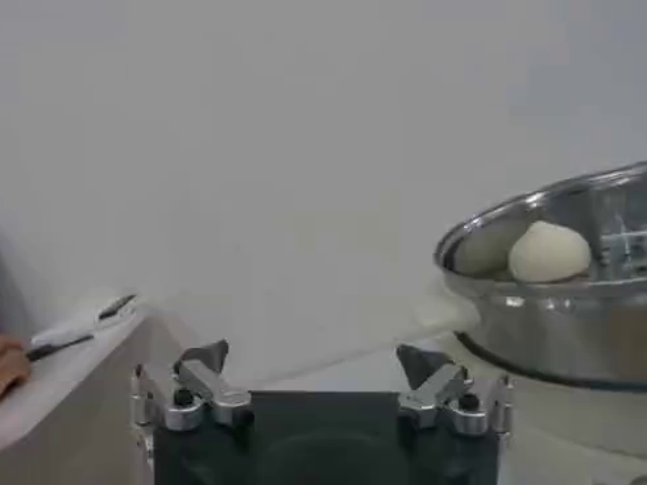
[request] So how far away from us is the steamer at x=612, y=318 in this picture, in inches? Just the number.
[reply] 10.4
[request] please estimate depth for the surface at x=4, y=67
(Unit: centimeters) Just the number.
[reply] 67.2
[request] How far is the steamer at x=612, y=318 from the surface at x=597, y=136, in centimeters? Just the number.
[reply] 49.0
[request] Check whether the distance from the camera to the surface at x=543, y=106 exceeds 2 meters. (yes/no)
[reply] No.
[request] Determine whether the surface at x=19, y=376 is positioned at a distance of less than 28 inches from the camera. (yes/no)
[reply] Yes.
